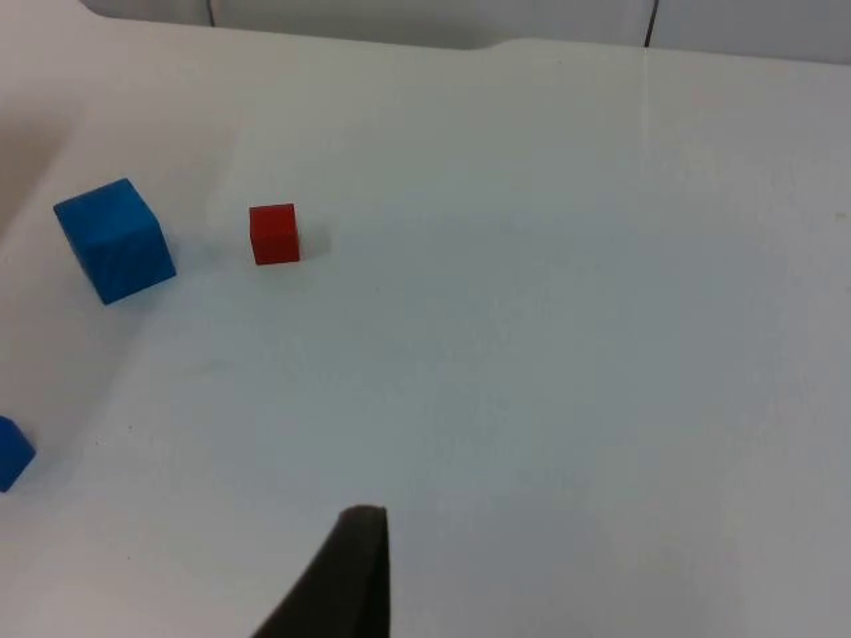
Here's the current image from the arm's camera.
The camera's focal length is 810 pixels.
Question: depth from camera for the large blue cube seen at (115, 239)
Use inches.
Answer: about 19.4 inches

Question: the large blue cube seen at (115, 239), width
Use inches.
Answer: about 2.0 inches

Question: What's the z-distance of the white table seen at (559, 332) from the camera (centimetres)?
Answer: about 51.5 centimetres

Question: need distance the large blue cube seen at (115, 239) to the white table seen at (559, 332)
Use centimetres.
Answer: about 27.9 centimetres

